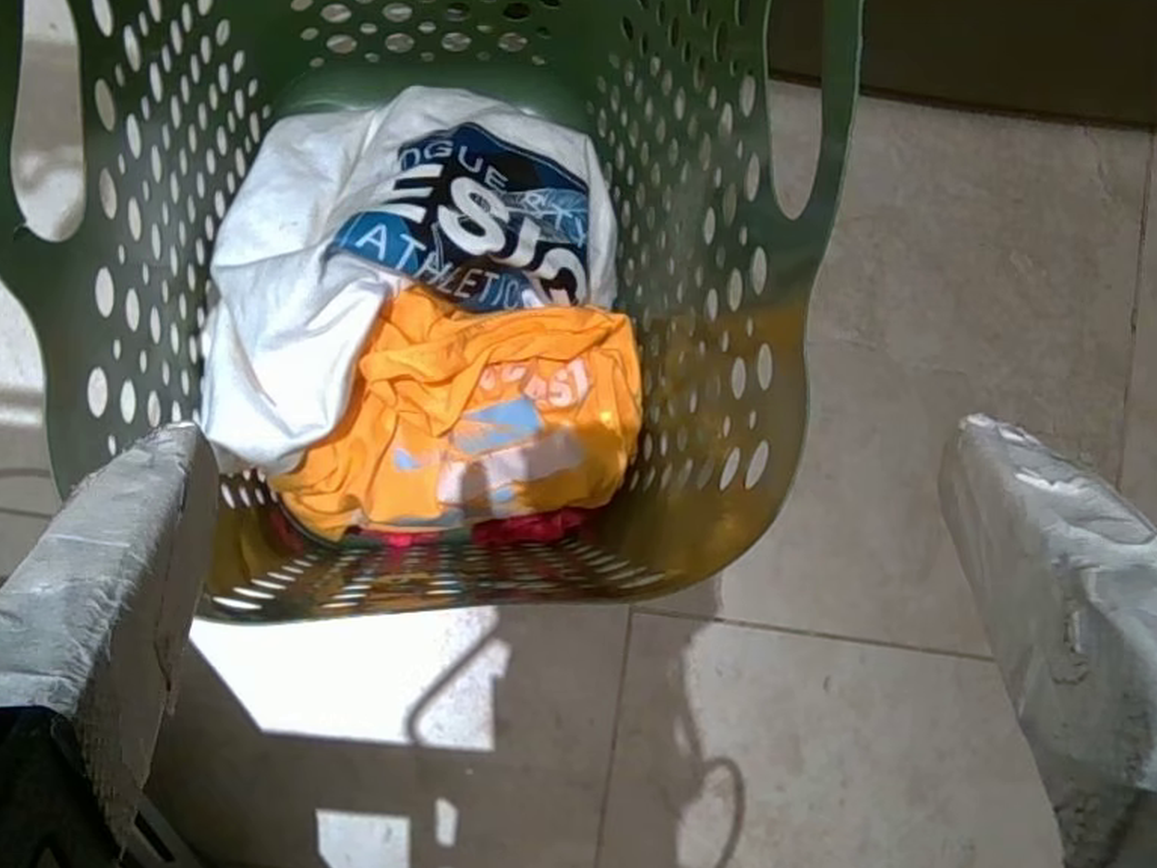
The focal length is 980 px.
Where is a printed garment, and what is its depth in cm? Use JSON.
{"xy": [486, 434], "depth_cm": 51.2}
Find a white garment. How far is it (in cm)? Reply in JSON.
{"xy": [432, 207], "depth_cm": 48.0}
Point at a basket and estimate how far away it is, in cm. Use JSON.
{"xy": [237, 33], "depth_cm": 54.6}
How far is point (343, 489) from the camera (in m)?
0.53
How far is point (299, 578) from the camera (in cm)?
47.6
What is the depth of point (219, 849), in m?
0.63
